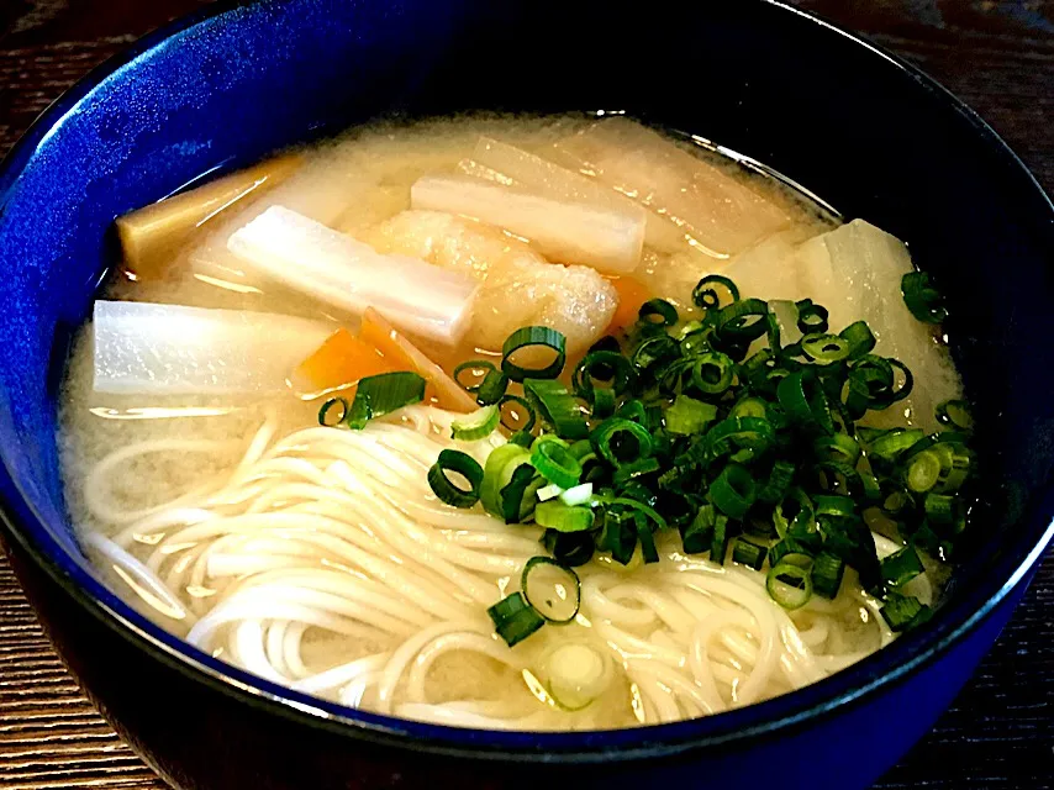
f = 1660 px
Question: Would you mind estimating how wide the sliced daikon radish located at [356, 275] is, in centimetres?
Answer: 0.9

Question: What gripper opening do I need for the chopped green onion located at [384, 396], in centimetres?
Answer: 0.5

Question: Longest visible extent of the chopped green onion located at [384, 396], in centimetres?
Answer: 1.1

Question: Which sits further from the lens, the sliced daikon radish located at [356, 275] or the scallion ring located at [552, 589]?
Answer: sliced daikon radish

